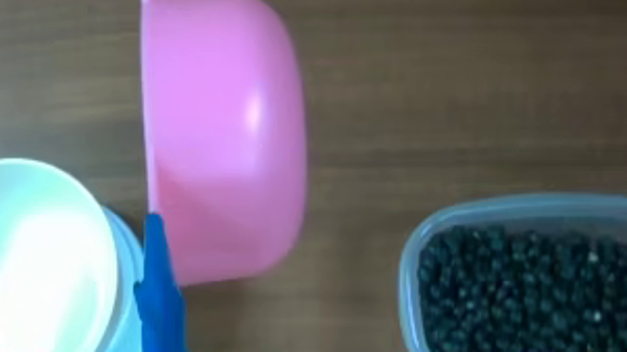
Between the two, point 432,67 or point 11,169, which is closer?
point 11,169

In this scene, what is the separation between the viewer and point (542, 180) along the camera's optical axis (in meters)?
0.51

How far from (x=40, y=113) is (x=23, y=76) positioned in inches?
1.74

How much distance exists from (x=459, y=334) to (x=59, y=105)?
1.199 feet

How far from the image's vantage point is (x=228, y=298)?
0.49 m

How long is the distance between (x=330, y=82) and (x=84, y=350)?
0.930ft

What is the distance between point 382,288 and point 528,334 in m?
0.10

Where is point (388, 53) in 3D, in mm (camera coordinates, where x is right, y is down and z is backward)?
(56, -96, -554)

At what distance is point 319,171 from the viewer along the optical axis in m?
0.52

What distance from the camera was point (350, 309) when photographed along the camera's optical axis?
19.01 inches

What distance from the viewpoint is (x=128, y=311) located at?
452mm

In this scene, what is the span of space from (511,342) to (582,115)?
0.627ft

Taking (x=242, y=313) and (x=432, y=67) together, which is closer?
(x=242, y=313)

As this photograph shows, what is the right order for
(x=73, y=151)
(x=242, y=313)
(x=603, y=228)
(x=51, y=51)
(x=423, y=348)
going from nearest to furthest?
(x=423, y=348), (x=603, y=228), (x=242, y=313), (x=73, y=151), (x=51, y=51)

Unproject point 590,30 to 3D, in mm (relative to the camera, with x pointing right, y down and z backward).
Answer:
(201, -108, -551)

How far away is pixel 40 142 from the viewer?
21.29 inches

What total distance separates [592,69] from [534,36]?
47 millimetres

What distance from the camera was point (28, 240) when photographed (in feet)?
1.52

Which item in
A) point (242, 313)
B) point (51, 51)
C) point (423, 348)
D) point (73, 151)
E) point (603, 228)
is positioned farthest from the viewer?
point (51, 51)

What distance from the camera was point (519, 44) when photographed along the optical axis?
1.803 feet

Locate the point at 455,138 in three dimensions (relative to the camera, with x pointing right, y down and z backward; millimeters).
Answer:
(100, -27, -525)

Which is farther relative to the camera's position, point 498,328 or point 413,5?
point 413,5

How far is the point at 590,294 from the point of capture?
1.432 ft
